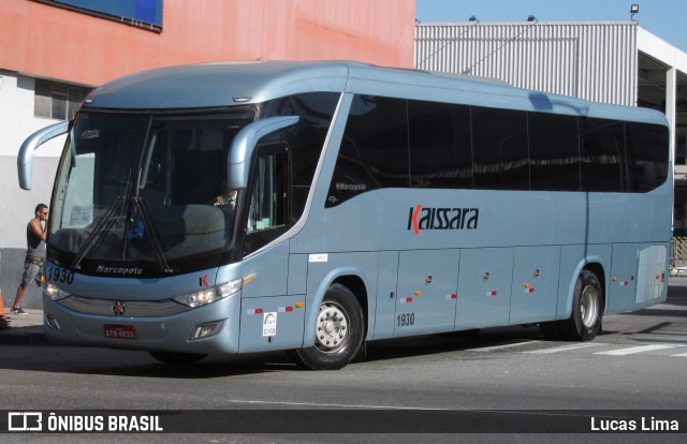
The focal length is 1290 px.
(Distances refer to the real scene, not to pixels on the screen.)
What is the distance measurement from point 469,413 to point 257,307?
343cm

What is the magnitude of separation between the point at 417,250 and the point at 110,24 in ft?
40.4

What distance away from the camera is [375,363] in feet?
54.8

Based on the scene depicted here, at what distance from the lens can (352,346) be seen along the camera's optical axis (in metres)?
15.4

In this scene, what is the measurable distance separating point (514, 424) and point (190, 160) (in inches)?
194

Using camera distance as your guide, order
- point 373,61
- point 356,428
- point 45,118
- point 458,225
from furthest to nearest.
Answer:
point 373,61, point 45,118, point 458,225, point 356,428

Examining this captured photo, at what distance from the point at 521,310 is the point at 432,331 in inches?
98.6

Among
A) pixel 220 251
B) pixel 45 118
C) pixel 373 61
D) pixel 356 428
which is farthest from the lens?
pixel 373 61

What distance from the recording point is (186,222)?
44.5 ft

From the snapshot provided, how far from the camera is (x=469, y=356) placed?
1784 cm

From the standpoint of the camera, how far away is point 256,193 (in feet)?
45.5

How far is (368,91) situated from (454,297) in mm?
3237

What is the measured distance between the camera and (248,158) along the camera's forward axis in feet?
44.1

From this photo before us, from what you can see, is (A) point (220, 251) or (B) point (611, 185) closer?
(A) point (220, 251)

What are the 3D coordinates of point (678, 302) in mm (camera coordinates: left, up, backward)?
(-8626, -2084, -33250)

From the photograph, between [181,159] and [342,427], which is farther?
[181,159]

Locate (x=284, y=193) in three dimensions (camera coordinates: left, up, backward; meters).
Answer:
(0.64, 0.31, -14.22)

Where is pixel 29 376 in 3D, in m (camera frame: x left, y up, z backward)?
(3.33, -1.65, -13.73)

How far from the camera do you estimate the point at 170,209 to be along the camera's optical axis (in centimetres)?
1364

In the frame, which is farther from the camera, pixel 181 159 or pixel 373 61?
pixel 373 61

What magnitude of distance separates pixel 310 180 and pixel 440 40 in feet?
134

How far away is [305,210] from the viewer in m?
14.5

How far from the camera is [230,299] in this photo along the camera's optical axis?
1350cm
